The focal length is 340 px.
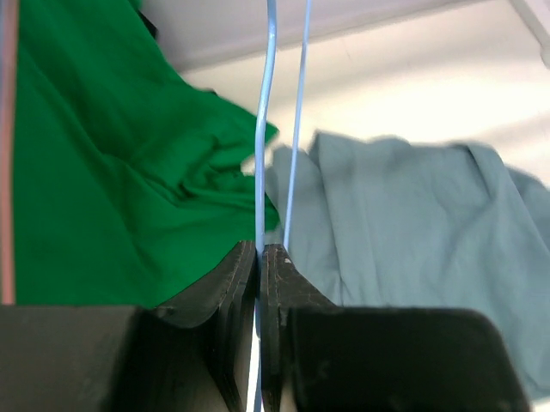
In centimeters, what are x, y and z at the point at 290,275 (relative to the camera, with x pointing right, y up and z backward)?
(0.6, -1.9, -10.0)

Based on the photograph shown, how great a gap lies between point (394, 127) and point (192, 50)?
1.204ft

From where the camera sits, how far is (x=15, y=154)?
10.43 inches

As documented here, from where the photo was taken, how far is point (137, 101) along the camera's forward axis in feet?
1.540

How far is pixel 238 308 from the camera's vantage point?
0.087 meters

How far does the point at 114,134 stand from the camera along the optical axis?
1.459ft

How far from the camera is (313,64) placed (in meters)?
0.576

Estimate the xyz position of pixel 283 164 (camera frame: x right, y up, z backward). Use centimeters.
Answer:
(1.7, 6.8, -48.7)

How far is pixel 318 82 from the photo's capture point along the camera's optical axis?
567mm

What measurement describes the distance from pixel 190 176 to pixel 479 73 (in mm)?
510

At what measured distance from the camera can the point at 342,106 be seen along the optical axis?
55.4 centimetres

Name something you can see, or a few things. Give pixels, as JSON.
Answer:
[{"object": "wire", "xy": [262, 129]}]

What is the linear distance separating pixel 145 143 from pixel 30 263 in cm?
25.7

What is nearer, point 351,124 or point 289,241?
point 289,241

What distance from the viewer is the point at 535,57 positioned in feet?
1.858

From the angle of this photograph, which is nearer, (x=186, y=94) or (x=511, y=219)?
(x=511, y=219)

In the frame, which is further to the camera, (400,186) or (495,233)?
(400,186)

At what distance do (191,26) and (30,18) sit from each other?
11.28 inches
